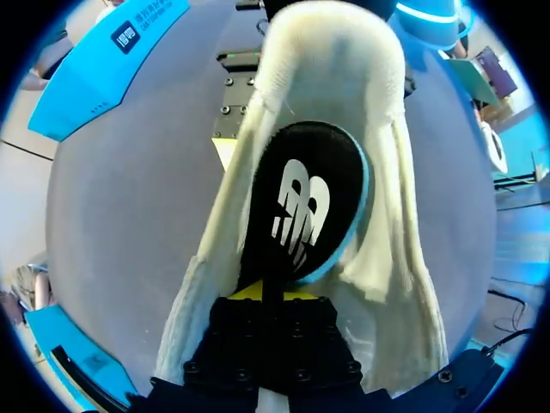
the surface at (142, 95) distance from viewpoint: 0.160 meters
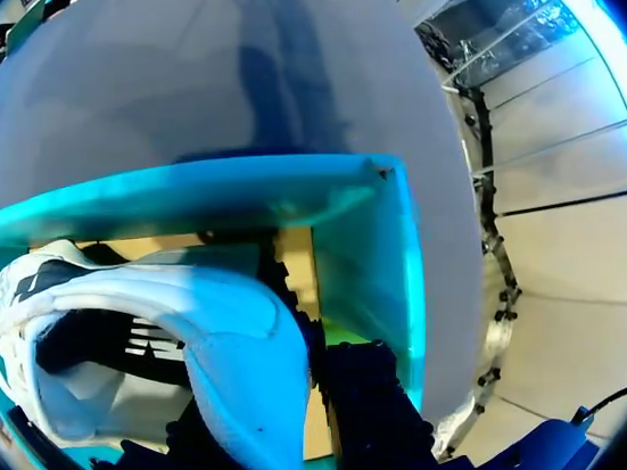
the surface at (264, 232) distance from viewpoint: 0.205 meters
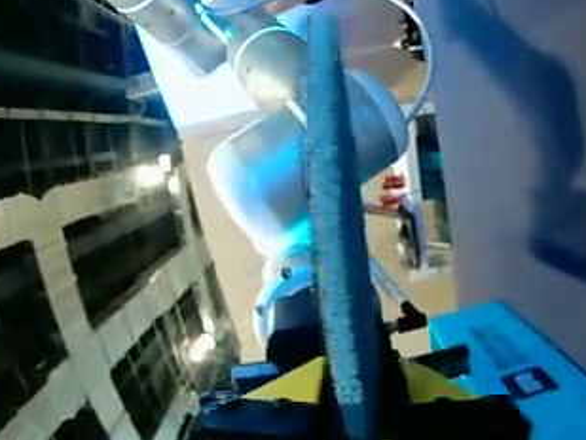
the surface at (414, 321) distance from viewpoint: 0.241 meters
